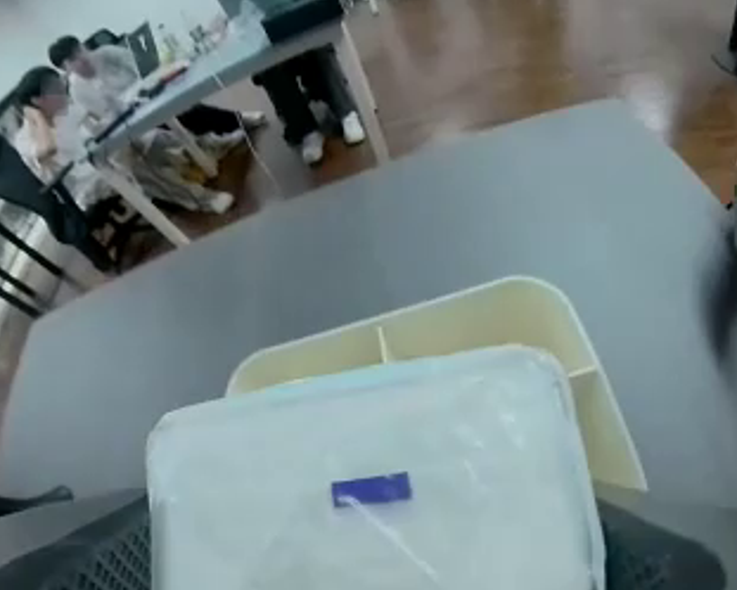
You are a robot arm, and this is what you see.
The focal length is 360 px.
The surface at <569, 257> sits 350 mm from the camera.
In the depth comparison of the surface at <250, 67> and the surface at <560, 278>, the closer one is the surface at <560, 278>.
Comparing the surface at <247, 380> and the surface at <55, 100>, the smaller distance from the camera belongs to the surface at <247, 380>.
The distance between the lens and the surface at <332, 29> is 925 mm.
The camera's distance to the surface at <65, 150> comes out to 1386 mm.
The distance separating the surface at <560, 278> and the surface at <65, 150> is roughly 2135 mm.
